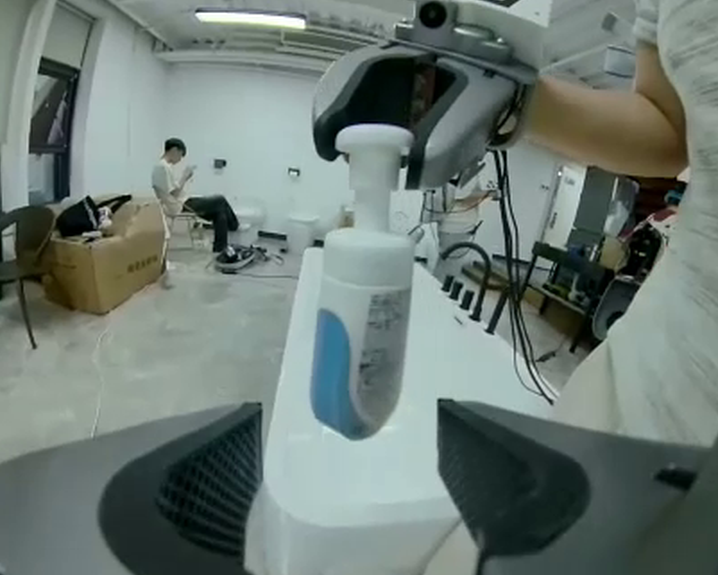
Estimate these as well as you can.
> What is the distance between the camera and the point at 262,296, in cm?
217
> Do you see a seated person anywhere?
Yes
